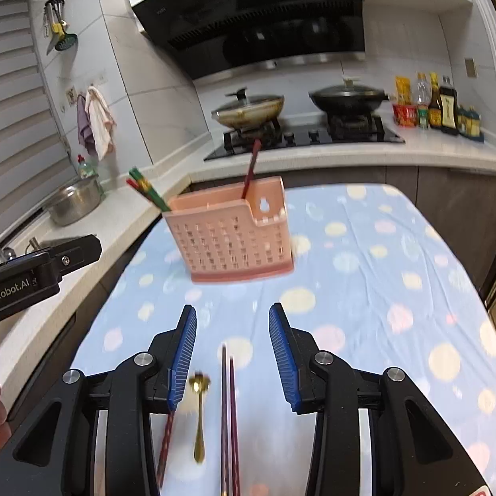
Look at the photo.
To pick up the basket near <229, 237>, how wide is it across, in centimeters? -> 17.7 centimeters.
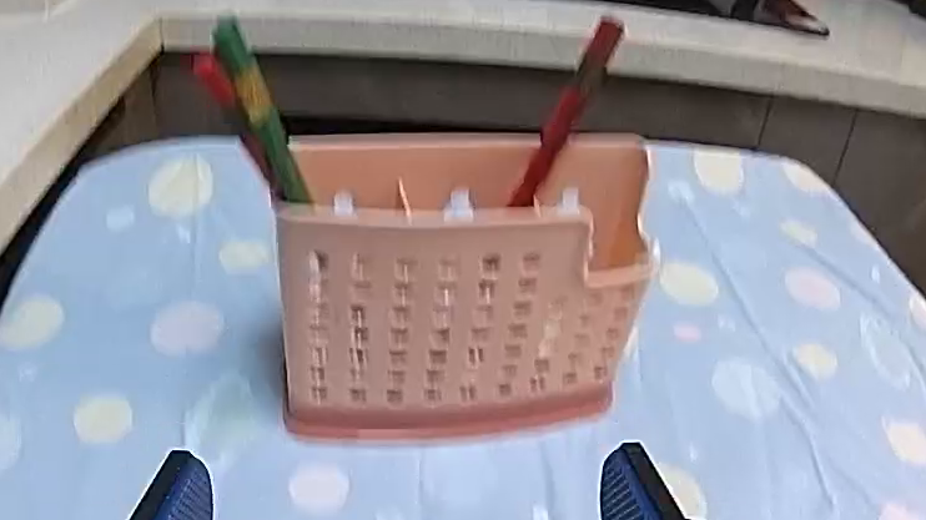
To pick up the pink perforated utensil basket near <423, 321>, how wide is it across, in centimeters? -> 17.5 centimeters.
